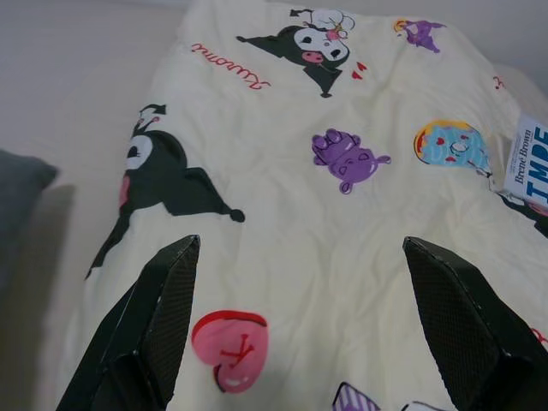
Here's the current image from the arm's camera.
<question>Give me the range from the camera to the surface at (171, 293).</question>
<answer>3.3 inches.</answer>
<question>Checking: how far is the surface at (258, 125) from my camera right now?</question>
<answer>20.6 inches.</answer>
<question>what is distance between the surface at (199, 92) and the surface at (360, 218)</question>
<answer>11.9 inches.</answer>
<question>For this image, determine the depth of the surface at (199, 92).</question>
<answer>21.0 inches.</answer>
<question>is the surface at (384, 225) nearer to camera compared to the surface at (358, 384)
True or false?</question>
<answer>False.</answer>
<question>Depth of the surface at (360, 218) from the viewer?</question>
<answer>17.8 inches.</answer>
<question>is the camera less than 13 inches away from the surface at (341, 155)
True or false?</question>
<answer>False.</answer>
